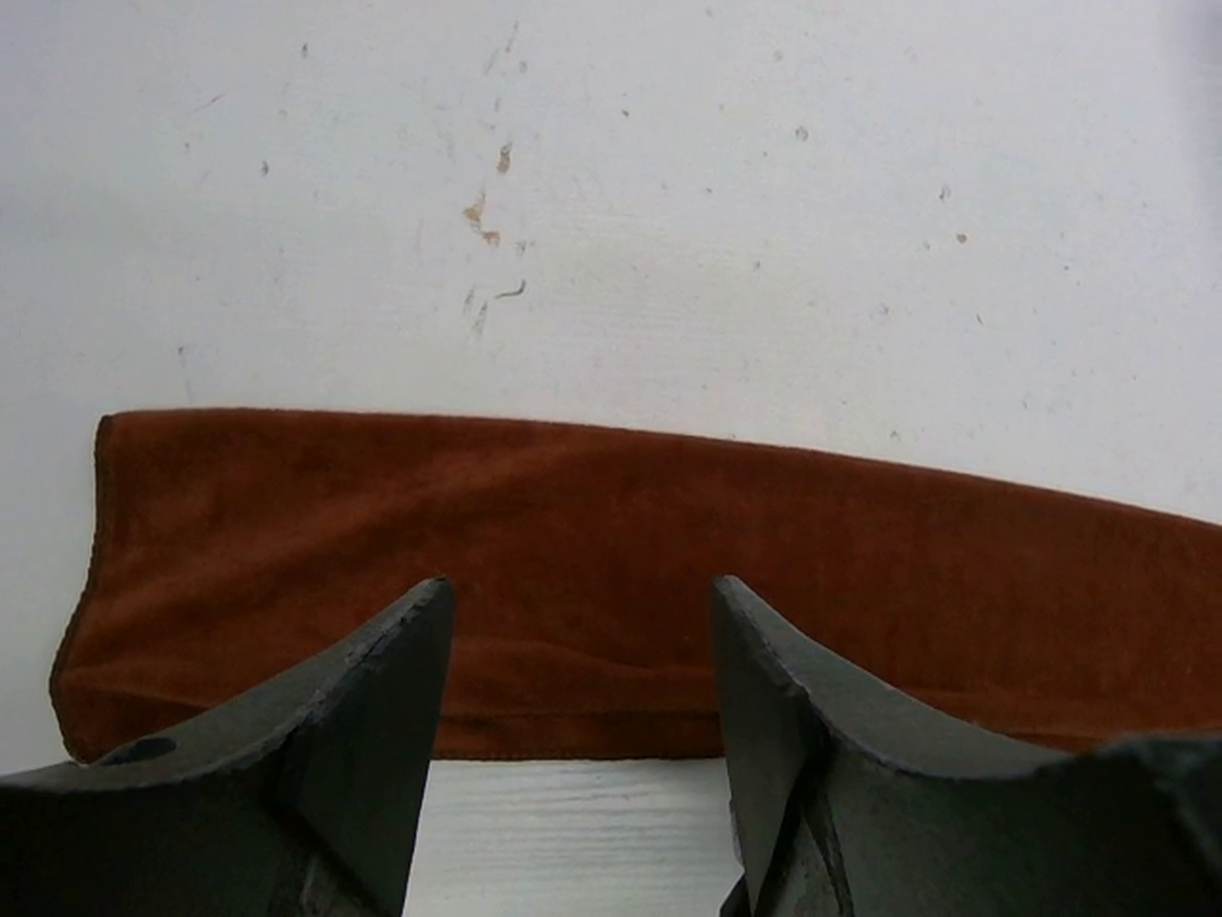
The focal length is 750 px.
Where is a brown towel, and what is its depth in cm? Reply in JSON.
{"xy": [1054, 619], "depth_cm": 38.6}
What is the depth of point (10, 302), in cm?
29.6
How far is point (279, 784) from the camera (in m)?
0.07
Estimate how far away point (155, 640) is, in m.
0.28
